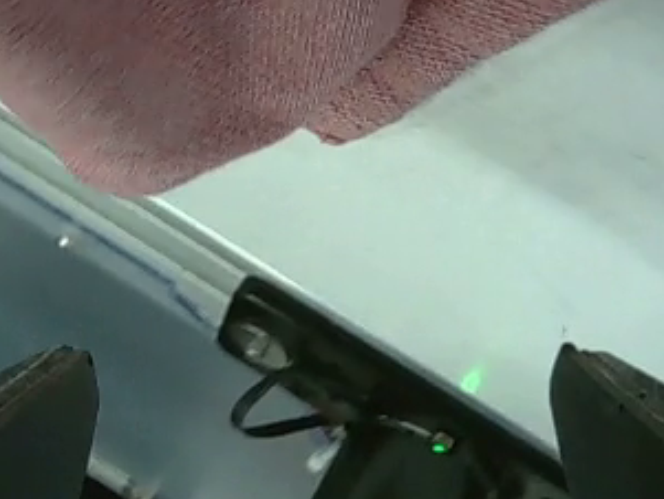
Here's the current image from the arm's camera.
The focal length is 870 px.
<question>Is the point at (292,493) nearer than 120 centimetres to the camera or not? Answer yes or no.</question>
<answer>Yes</answer>
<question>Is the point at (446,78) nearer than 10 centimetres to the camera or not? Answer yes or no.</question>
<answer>No</answer>
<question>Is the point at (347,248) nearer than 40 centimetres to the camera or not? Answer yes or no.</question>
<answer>Yes</answer>
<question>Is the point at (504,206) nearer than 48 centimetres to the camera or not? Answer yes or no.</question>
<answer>Yes</answer>
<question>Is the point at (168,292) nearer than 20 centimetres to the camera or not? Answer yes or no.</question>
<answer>No</answer>
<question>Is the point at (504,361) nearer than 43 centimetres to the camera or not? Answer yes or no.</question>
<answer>Yes</answer>
